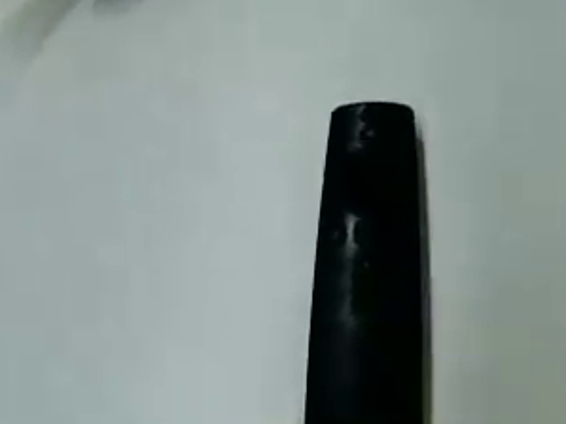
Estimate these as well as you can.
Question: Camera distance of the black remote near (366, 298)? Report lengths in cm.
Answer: Approx. 11.9 cm

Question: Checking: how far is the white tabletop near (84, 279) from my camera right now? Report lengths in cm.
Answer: Approx. 17.3 cm

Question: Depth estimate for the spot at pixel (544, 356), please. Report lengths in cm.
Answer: Approx. 11.3 cm

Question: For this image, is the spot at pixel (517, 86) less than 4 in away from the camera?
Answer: No

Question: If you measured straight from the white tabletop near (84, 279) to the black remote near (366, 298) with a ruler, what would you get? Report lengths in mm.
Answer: Approx. 134 mm

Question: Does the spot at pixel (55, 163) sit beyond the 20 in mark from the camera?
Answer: No

